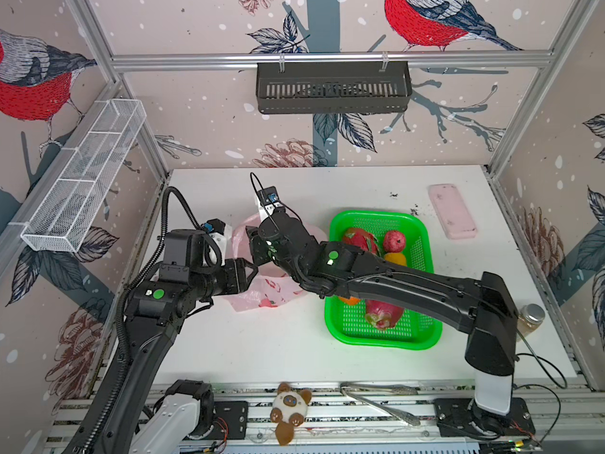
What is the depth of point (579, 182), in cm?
87.0
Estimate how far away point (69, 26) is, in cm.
85.5
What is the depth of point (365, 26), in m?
0.931
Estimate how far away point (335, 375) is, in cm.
80.1
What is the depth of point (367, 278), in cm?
51.7
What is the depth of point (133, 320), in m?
0.486
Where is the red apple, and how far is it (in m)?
(394, 240), 0.972 m
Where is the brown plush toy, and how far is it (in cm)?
(289, 407), 73.6 cm
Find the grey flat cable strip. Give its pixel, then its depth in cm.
(349, 388), 79.9 cm
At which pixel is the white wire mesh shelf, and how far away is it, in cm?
(90, 164), 82.7 cm
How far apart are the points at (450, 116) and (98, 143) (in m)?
1.041
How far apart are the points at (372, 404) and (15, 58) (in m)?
1.028
